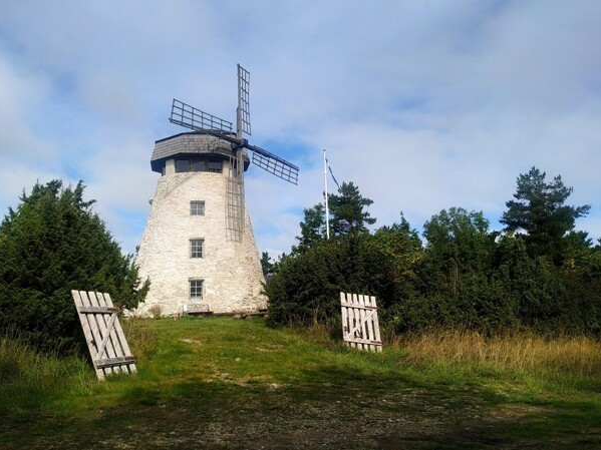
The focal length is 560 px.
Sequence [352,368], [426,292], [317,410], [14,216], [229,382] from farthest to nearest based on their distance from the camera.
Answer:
[426,292] → [14,216] → [352,368] → [229,382] → [317,410]

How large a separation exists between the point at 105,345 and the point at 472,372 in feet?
25.5

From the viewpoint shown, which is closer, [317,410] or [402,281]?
[317,410]

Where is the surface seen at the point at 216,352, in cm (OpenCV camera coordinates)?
(-212, 319, 1397)

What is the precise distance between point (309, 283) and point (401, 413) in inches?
461

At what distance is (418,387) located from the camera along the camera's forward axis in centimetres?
1081

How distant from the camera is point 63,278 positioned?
38.4ft

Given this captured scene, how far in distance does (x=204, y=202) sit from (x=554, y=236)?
23.4 metres

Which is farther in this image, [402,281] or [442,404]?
[402,281]

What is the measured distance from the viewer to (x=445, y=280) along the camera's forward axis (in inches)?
726

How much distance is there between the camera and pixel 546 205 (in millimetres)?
39210

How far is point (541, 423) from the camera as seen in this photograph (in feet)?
25.5

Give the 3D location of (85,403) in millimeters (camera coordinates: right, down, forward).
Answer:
(-3321, 2761, 8564)

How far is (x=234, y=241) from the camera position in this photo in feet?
110

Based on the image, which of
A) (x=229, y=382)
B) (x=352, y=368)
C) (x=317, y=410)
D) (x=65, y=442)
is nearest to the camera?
(x=65, y=442)

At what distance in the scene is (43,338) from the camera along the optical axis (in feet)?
36.6

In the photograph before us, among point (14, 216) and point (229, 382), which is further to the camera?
point (14, 216)

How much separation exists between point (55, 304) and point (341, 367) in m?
6.36

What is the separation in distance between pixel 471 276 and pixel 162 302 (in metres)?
19.2

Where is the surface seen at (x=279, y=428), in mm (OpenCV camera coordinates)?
(-277, 2658, 7296)

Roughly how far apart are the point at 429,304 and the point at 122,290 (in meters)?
9.18

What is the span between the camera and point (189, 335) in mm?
17321

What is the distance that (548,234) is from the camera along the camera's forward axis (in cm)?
3801
